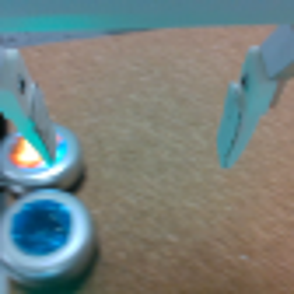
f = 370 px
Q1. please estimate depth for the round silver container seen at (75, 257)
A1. From the look of it, the round silver container seen at (75, 257) is 25.3 centimetres from the camera.

